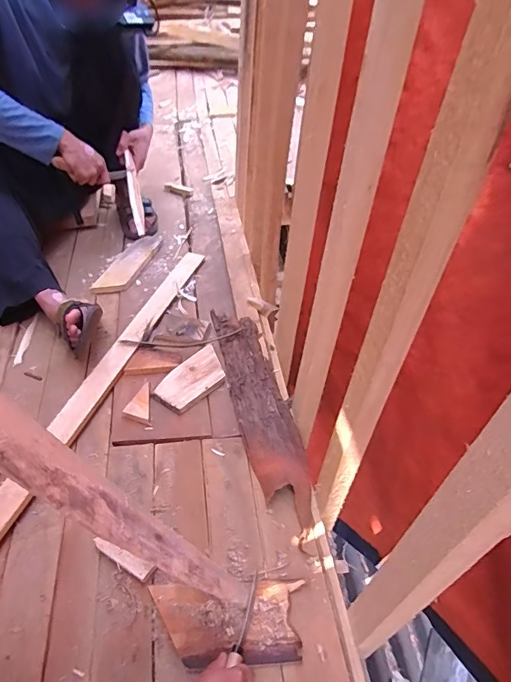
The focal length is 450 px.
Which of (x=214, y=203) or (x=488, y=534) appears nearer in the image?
(x=488, y=534)

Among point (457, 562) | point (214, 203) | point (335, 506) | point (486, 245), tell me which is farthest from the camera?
point (214, 203)

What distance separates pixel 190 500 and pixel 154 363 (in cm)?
33.8

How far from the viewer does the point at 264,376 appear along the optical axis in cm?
91.1

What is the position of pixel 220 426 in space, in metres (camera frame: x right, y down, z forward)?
(-0.074, 0.173, 0.857)

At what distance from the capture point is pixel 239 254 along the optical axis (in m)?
1.361

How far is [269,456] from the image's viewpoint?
30.56 inches

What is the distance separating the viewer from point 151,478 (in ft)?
2.479

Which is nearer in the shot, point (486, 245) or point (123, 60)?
point (486, 245)

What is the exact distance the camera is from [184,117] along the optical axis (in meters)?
2.160

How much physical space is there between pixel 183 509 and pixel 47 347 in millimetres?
529

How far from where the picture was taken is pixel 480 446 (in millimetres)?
351

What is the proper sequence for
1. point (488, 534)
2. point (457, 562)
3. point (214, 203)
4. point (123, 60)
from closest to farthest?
point (488, 534) → point (457, 562) → point (123, 60) → point (214, 203)

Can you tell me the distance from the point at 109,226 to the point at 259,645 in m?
1.269

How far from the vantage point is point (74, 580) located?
1.971ft

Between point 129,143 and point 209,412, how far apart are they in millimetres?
807

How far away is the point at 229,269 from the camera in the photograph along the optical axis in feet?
4.268

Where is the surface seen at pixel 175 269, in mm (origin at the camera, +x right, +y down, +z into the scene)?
(-222, -173, 1235)

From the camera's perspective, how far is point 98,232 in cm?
141.7

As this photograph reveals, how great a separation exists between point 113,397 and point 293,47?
0.697 m

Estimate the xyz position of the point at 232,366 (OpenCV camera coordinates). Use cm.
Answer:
(-5.4, 6.5, 94.8)

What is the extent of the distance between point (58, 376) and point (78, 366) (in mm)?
52

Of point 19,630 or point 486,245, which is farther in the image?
point 486,245
